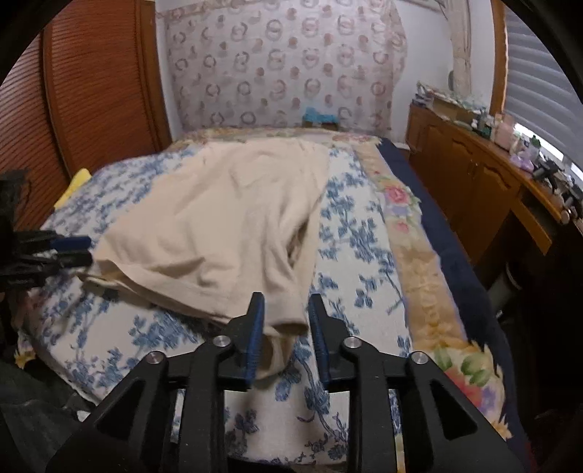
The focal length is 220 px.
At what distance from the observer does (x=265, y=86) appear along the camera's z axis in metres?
1.713

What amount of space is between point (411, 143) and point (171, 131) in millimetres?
2507

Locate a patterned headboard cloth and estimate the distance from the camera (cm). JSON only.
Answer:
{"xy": [284, 66], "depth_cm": 156.8}

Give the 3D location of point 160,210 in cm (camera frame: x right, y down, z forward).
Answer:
(-14.2, -3.5, 22.6)

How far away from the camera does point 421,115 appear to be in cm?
146.3

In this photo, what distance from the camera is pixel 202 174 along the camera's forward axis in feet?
0.926

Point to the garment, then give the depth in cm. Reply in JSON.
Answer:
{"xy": [226, 226], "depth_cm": 20.6}

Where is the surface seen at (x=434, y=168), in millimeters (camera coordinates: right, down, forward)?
(1137, -554, 1373)

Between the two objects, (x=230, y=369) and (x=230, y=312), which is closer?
(x=230, y=369)

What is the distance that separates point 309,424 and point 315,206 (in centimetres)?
22.7

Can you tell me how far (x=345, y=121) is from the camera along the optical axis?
6.046ft

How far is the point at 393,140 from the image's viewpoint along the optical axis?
189.8cm

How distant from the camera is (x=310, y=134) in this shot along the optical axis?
130.8 centimetres

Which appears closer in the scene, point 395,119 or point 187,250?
point 187,250

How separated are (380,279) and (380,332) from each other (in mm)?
53

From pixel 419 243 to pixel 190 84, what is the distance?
233.9 cm

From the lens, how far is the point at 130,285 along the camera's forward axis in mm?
164

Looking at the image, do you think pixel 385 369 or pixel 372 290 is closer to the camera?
pixel 385 369

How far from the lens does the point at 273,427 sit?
4.13 inches
